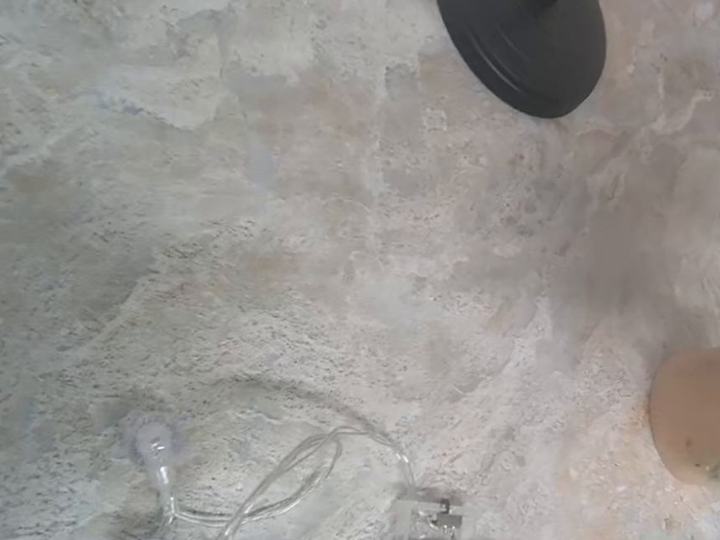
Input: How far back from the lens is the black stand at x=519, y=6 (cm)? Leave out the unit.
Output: 29.6
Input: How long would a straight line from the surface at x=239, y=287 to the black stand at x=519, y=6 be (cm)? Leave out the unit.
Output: 20.3
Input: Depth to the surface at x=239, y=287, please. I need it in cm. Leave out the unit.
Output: 21.9
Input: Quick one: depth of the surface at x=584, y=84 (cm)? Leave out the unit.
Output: 30.9
